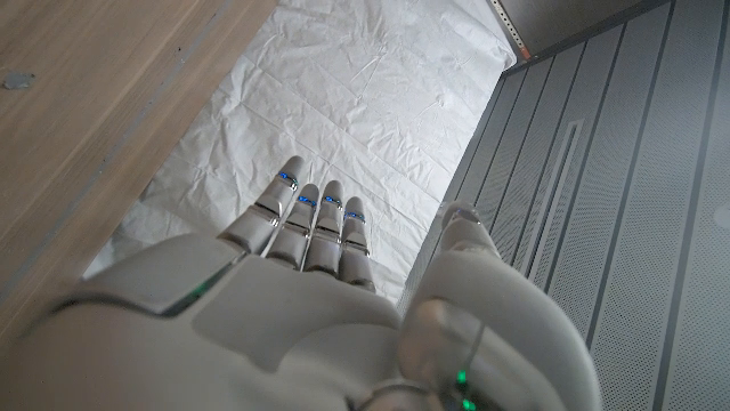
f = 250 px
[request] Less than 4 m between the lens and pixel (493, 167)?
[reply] yes
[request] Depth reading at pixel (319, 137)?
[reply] about 0.80 m
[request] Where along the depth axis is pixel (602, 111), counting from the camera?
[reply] about 1.50 m
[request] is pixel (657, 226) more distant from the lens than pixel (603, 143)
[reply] no
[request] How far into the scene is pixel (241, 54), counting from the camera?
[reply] about 0.69 m
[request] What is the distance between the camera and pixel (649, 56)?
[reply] about 1.45 m
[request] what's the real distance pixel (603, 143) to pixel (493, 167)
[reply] about 0.64 m
